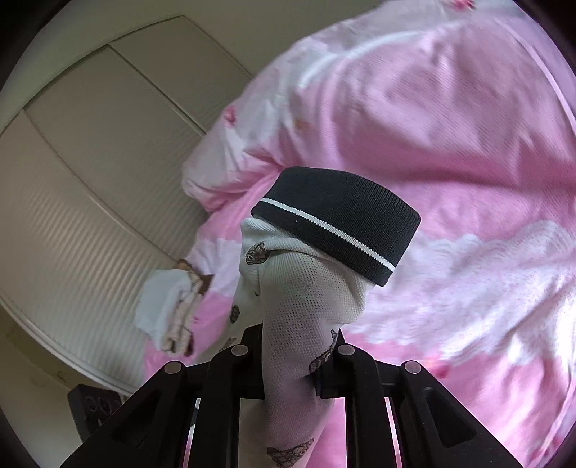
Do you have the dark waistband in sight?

Yep

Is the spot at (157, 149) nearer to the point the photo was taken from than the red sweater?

I don't see any red sweater in this image.

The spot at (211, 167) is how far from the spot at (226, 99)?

About 1396 millimeters

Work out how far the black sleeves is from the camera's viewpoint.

I don't see the black sleeves anywhere in the frame.

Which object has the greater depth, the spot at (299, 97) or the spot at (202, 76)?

The spot at (202, 76)

